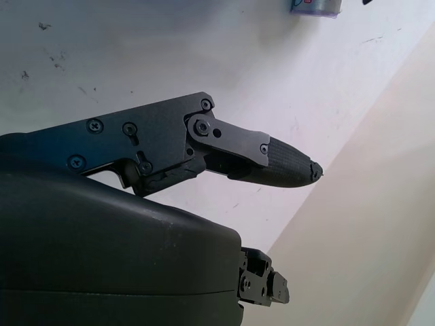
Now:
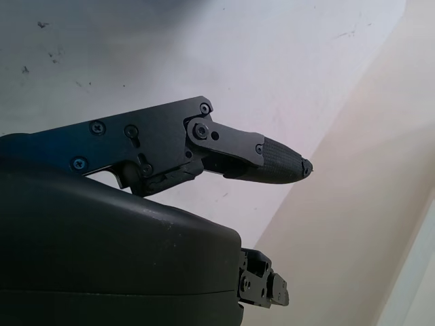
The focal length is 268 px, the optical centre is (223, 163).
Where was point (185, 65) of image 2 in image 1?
[197, 70]
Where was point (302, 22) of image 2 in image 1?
[325, 26]
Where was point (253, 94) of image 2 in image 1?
[270, 101]
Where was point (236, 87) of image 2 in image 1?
[251, 93]
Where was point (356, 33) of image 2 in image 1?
[384, 38]
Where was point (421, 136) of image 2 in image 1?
out of view
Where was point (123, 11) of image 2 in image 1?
[132, 12]
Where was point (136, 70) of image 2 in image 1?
[145, 75]
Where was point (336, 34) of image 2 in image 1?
[362, 39]
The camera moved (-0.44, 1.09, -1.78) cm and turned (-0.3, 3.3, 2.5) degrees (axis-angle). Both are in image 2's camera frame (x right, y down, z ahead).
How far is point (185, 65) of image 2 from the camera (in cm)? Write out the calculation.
Same point in image 1: (197, 70)
Lens distortion: small
Corrected for the turn = (197, 70) rotated by (0.3, -3.3, -2.5) degrees = (177, 69)
Parallax in x = 177 - 185 = -8 px, too small to triangulate
Estimated depth ~ 27.0 cm
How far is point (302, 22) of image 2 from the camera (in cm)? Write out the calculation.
Same point in image 1: (325, 26)
Lens distortion: small
Corrected for the turn = (325, 26) rotated by (0.3, -3.3, -2.5) degrees = (302, 23)
Parallax in y = 23 - 22 = 1 px, too small to triangulate
Estimated depth ~ 39.5 cm
